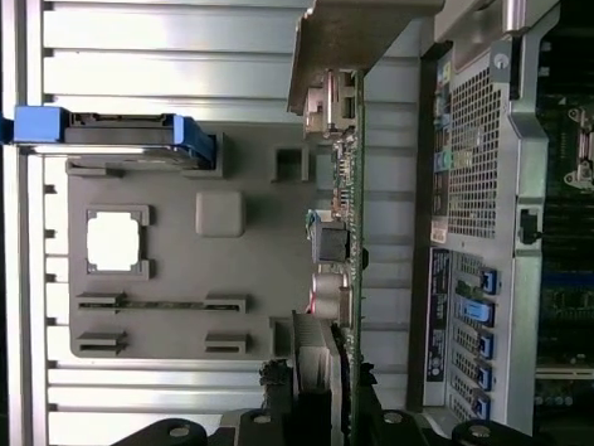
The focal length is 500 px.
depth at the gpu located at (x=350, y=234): 13.7 cm.
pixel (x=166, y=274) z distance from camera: 43.9 cm.
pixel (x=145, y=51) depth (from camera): 43.8 cm.
